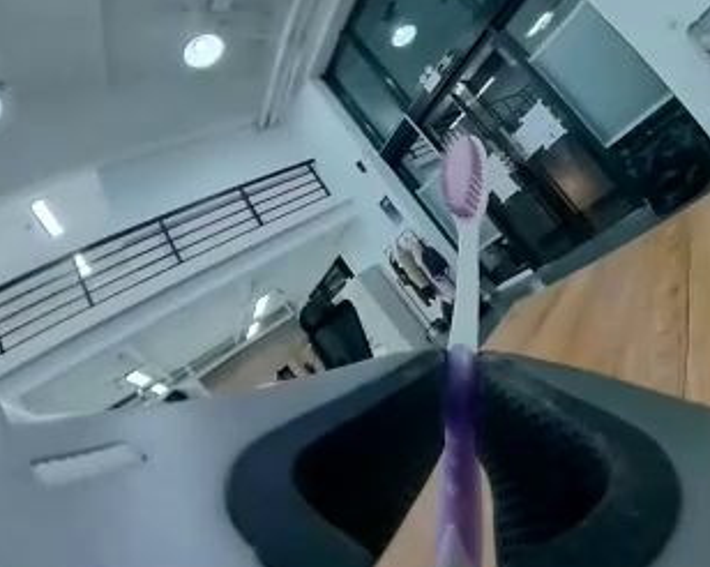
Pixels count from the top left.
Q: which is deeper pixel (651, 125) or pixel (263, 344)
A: pixel (263, 344)
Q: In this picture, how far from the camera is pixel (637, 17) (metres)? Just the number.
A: 1.38
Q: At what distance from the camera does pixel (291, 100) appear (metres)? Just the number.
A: 5.02
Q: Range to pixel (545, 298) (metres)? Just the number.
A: 0.64
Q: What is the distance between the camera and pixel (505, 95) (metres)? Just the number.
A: 2.79
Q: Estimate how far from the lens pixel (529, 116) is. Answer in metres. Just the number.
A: 2.72
